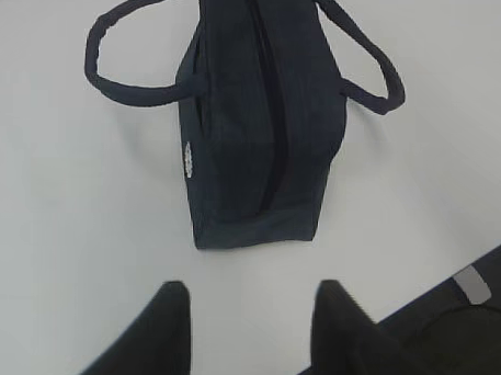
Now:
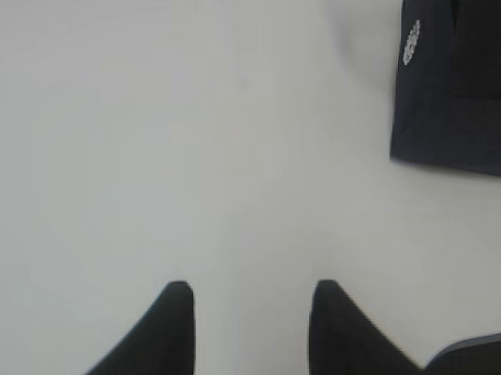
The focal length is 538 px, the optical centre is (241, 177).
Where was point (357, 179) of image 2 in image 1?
[177, 274]
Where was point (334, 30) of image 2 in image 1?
[124, 126]
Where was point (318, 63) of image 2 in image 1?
[118, 165]
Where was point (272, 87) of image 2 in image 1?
[84, 202]
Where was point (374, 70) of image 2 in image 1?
[167, 162]
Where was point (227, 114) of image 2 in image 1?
[50, 242]
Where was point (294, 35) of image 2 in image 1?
[89, 140]
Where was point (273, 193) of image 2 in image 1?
[112, 310]
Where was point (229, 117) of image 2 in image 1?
[53, 245]
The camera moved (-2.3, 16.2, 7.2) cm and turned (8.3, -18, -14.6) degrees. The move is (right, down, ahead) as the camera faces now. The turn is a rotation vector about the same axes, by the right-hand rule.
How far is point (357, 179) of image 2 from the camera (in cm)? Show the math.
In image 1: (177, 274)
Lens distortion: small
Without the rotation = (177, 274) rotated by (-8.3, 18, 14.6) degrees = (313, 359)
Parallax in y = 359 - 179 = 180 px
Pixels from centre = 359 - 177 = 182 px
Depth = (focal length × move down - pixels from centre × move ahead) / parallax = (538 × 16.2 - 182 × 7.2) / 180 = (8715.6 - 1310.4) / 180 = 7405.2 / 180 = 41.1 cm
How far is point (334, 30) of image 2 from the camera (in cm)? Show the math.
In image 1: (124, 126)
Lens distortion: small
Without the rotation = (124, 126) rotated by (-8.3, 18, 14.6) degrees = (300, 198)
Parallax in y = 198 - 30 = 168 px
Pixels from centre = 198 - 177 = 21 px
Depth = (focal length × move down - pixels from centre × move ahead) / parallax = (538 × 16.2 - 21 × 7.2) / 168 = (8715.6 - 151.2) / 168 = 8564.4 / 168 = 51.0 cm
